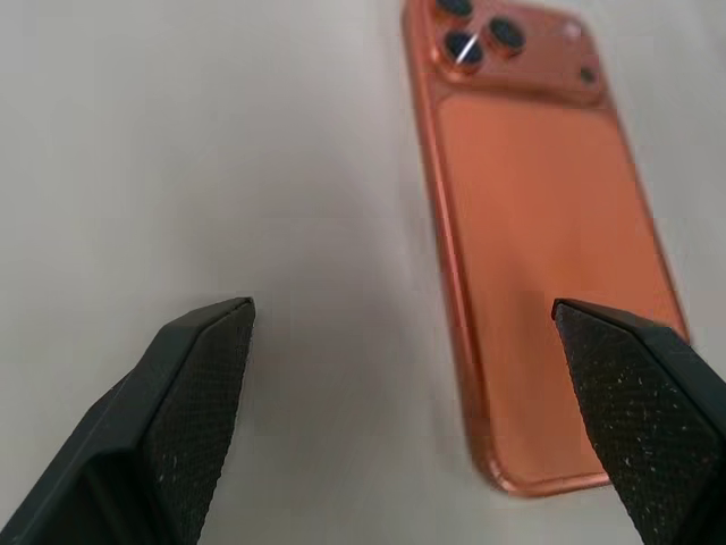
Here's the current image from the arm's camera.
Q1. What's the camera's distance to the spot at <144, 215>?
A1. Approximately 10.3 centimetres.

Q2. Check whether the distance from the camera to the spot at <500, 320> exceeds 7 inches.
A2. no

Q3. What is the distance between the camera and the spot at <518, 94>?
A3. About 13.6 centimetres.

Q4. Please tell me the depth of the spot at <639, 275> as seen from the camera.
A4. Approximately 13.1 centimetres.

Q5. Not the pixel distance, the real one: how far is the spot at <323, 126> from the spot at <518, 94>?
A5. 6.1 centimetres or so.

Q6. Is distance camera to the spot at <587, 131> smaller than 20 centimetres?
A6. yes

